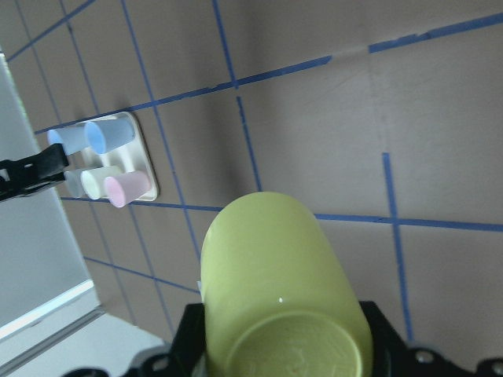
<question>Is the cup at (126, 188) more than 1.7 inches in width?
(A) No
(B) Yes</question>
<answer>B</answer>
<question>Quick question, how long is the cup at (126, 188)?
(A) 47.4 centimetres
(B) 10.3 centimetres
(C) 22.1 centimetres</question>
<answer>B</answer>
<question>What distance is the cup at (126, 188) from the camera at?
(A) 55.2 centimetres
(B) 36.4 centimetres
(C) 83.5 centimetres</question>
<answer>C</answer>
